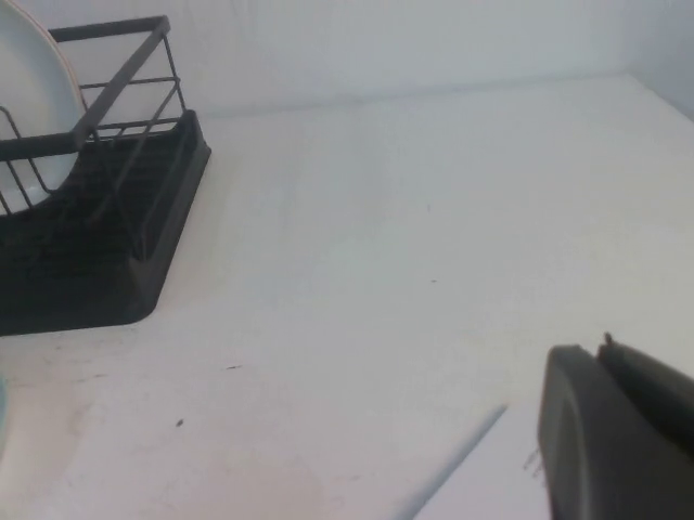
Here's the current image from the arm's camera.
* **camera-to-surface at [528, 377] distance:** 14 inches
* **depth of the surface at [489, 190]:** 21 inches
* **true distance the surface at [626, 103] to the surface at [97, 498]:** 23 inches
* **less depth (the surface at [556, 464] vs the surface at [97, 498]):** The surface at [556, 464]
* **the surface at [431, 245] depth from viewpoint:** 18 inches
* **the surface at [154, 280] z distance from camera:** 17 inches
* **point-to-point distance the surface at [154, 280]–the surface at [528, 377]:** 10 inches
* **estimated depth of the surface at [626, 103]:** 26 inches
